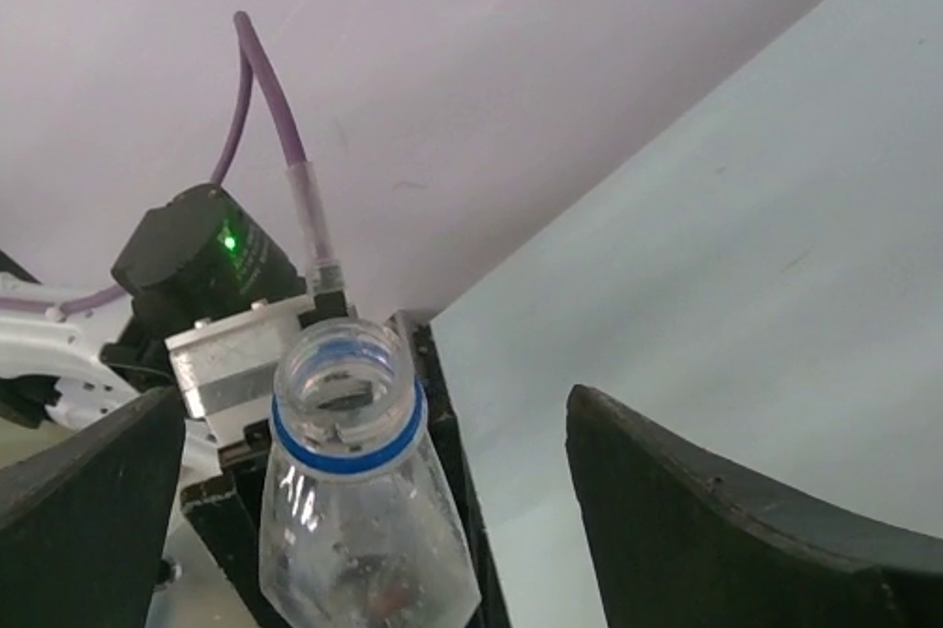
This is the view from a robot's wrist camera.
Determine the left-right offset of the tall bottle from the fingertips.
left by 0.002m
